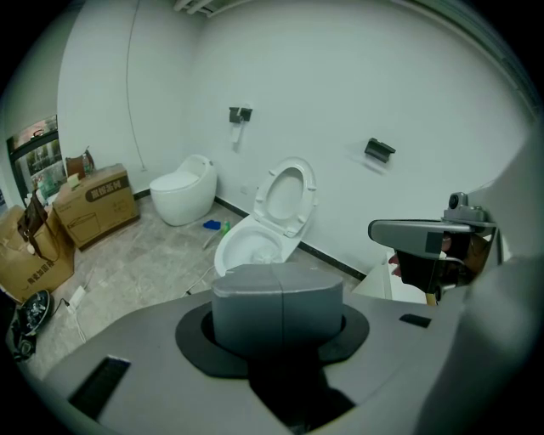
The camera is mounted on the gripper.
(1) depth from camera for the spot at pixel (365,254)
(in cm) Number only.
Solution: 100.3
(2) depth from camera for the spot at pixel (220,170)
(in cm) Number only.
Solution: 135.8
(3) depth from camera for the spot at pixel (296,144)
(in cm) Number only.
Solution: 90.2
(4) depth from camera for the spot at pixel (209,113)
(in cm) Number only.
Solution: 108.9
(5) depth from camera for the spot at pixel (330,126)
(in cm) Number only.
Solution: 73.7
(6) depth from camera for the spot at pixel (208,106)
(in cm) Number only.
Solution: 105.5
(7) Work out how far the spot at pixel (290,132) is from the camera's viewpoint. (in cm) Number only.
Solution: 88.3
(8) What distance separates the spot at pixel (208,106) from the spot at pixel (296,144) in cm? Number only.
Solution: 111.7
